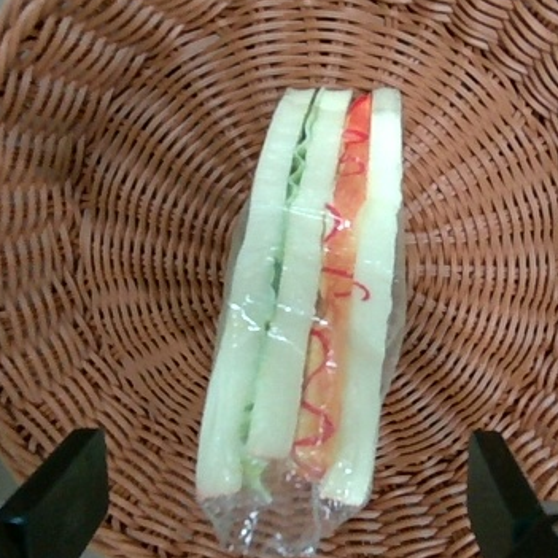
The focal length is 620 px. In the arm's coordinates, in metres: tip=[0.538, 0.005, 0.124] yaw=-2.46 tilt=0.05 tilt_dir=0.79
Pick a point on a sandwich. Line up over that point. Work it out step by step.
Sandwich: pixel (301, 347)
Spot straight below the gripper: (292, 439)
Error right in the image ≈ 0.002 m
Error up in the image ≈ 0.019 m
Image right, in the arm's axes = (cos(yaw), sin(yaw)) = (cos(-2.46), sin(-2.46)) = (-0.777, -0.630)
Image up, in the arm's axes = (-sin(yaw), cos(yaw)) = (0.630, -0.777)
Move = error right × image right + error up × image up = 0.002 × (-0.777, -0.630) + 0.019 × (0.630, -0.777) = (0.010, -0.016) m
Target = tip + move = (0.538, 0.005) + (0.010, -0.016) = (0.548, -0.011) m
Length of the move = √(0.010² + (-0.016)²) = 0.019 m
Lined up before the move (within 0.02 m)? 0.019 < 0.02, so yes
